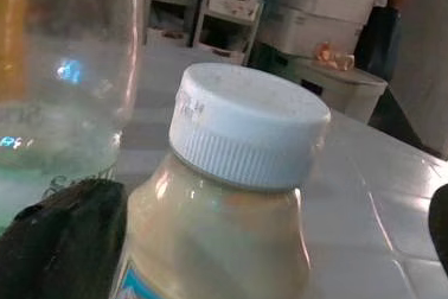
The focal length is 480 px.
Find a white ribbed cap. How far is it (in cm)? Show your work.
Position in the image: (248, 127)
Edge pixels: (176, 106), (319, 149)
Span in pixels = sqrt((319 - 176)^2 + (149 - 106)^2) = 149 px
Actual span: about 3.7 cm
Depth = focal length * actual span / span in pixels = 480 * 3.7 / 149 = 11.9 cm
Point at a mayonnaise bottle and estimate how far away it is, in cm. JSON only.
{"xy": [215, 262], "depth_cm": 12.0}
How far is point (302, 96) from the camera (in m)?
0.13
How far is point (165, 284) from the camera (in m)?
0.12
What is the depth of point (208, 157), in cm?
11.3
